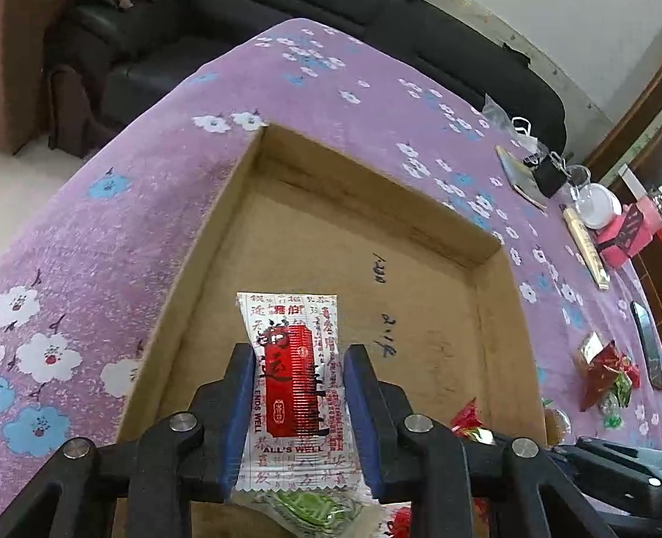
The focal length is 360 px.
Prompt: I wonder if the shallow cardboard box seen at column 422, row 208 is further away from the camera than the jar seen at column 597, row 202.
1. No
2. Yes
Response: 1

Prompt: What's the range from the camera to the point at column 114, row 167?
1. 11.1 centimetres
2. 17.6 centimetres
Response: 2

Prompt: Looking at this photo, is the point at column 546, row 175 or the point at column 530, row 387 farther from where the picture was taken?
1. the point at column 546, row 175
2. the point at column 530, row 387
Response: 1

